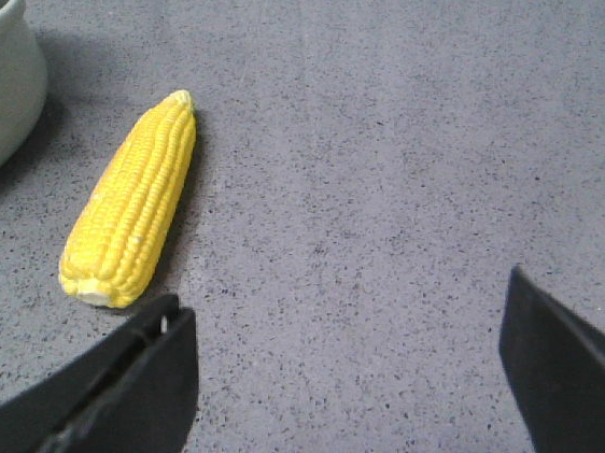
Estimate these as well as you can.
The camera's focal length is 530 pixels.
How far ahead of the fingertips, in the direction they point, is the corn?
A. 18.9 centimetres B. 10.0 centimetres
A
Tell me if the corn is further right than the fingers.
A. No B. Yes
A
